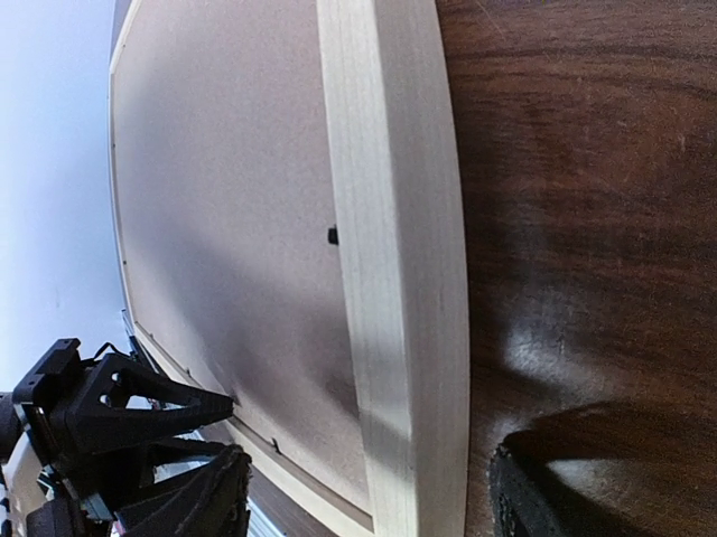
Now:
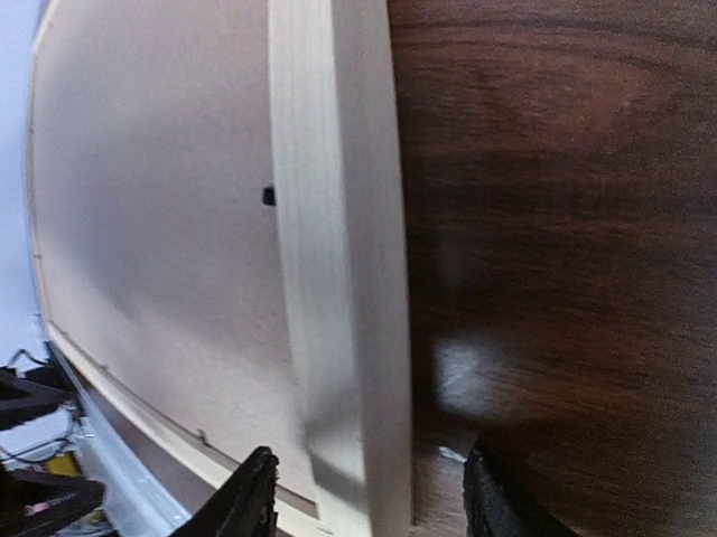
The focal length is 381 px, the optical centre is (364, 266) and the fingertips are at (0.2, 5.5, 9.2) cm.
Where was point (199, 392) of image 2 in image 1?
[273, 405]
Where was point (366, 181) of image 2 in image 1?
[424, 226]
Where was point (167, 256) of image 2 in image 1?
[243, 281]
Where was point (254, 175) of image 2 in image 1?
[320, 214]
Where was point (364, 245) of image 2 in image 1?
[422, 290]
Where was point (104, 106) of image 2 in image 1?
[178, 131]
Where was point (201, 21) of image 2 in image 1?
[261, 57]
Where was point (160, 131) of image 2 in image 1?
[232, 161]
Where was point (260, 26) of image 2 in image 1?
[316, 65]
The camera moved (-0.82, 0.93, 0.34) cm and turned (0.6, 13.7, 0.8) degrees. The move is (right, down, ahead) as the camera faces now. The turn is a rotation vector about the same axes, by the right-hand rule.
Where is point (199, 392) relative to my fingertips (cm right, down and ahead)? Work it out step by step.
In image 1: (273, 405)
Lens distortion: too large to triangulate
Depth ≈ 13.9 cm
Right of the camera ≈ -6.7 cm
Down from the camera ≈ 5.1 cm
From the fingertips = (right, down, depth) - fingertips = (-6.7, 5.1, 13.9) - (0.2, 5.5, 9.2) = (-6.9, -0.4, 4.7) cm
Is that point where the fingertips would close? no
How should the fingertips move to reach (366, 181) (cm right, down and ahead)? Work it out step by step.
In image 1: (424, 226)
Lens distortion: small
Corrected for the turn = (424, 226) rotated by (-0.6, -13.7, -0.8) degrees = (332, 230)
Disparity in y = 230 - 181 = 49 px
Pixels from centre = 230 - 266 = -36 px
Depth = (focal length * move down - pixels from centre * move ahead) / disparity = (381 * 0.93 - (-36) * 0.34) / 49 = (354.33 - (-12.24)) / 49 = 366.57 / 49 = 7.5 cm
Right of the camera = (x - centre x) * depth / focal length = (366 - 364) * 7.5 / 381 = 0.0 cm
Down from the camera = (y - centre y) * depth / focal length = (181 - 266) * 7.5 / 381 = -1.7 cm
From the fingertips = (right, down, depth) - fingertips = (0.0, -1.7, 7.5) - (0.2, 5.5, 9.2) = (-0.2, -7.2, -1.7) cm
Is that point where the fingertips would close? no
